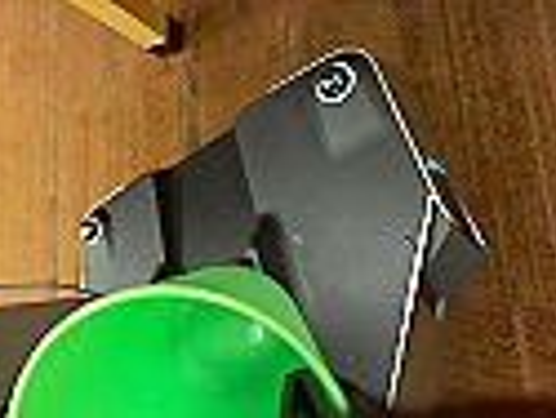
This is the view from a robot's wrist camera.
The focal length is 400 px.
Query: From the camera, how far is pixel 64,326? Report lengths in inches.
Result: 5.1 inches.
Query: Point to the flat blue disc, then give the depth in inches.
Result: I can't find the flat blue disc in this picture.
